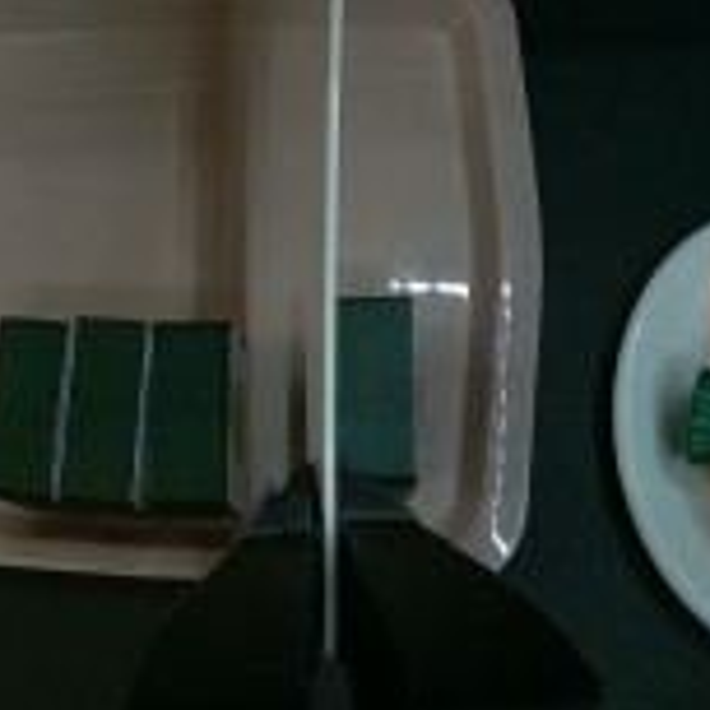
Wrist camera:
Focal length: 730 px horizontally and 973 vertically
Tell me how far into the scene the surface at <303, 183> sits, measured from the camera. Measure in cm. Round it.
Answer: 28 centimeters
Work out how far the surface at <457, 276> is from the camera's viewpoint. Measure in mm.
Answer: 274 millimeters
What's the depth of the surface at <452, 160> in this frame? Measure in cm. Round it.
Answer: 29 centimeters
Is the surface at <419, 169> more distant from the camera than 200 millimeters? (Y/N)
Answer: Y
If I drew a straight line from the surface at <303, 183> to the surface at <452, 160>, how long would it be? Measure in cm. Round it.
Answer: 6 centimeters
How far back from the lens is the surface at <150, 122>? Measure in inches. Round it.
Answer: 11 inches
